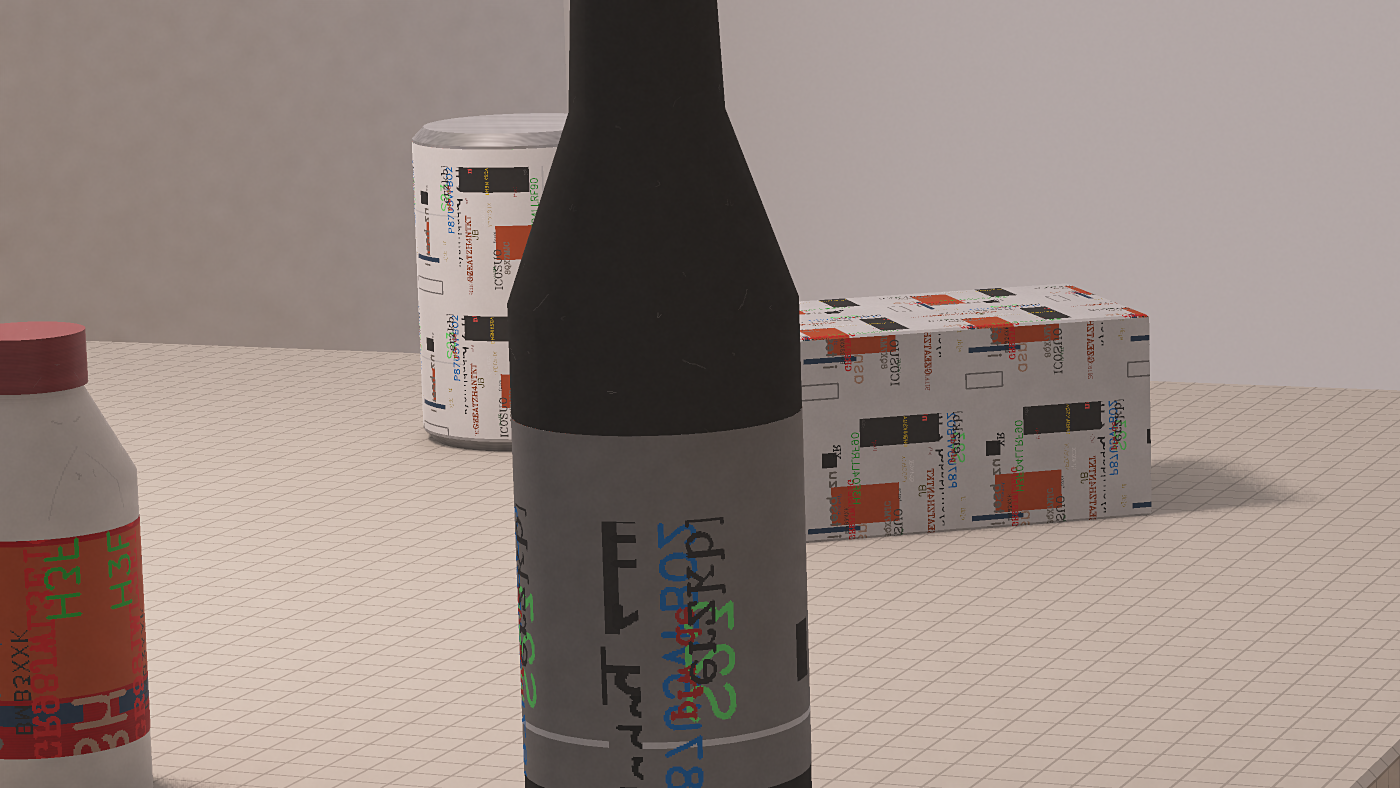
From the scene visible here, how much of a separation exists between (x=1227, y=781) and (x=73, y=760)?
275 millimetres

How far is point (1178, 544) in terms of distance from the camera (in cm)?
132.0

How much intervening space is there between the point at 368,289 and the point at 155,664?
189.15 inches

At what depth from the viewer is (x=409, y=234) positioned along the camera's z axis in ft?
19.893

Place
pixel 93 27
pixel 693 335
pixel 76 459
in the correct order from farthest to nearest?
pixel 93 27 → pixel 76 459 → pixel 693 335

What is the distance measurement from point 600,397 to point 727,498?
3.3cm

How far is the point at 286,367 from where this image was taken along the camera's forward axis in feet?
5.598

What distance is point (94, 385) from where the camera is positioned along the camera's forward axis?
1677 mm

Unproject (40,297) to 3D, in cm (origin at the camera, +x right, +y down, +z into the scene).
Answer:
(-81.6, -11.9, 541.8)

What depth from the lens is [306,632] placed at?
48.64 inches

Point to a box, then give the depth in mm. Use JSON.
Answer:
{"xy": [973, 411], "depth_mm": 1345}

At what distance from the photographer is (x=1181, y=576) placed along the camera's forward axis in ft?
4.183

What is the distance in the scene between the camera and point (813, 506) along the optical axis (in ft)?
4.386

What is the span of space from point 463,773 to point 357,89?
4.911 metres

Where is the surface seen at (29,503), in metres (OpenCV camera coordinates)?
(-0.157, 0.026, 1.028)

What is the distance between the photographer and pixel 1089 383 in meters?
1.353

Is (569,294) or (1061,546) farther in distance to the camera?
(1061,546)

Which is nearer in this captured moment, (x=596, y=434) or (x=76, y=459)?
(x=596, y=434)
